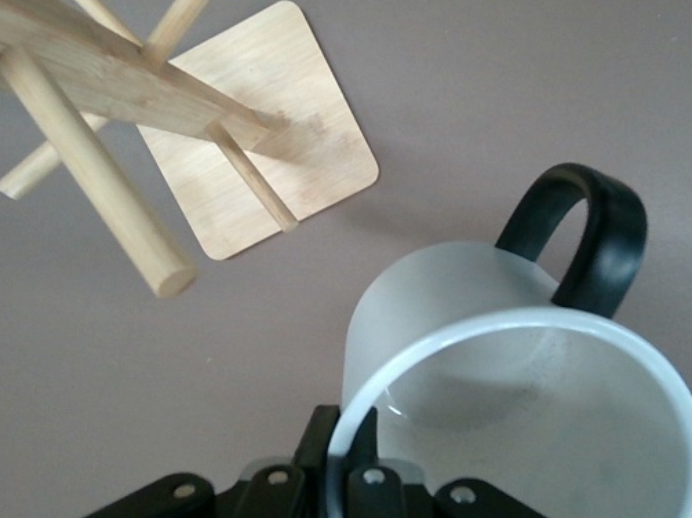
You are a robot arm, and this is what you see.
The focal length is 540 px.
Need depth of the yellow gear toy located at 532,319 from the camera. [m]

No yellow gear toy in this image

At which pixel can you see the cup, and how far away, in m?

521,429, 0.192 m

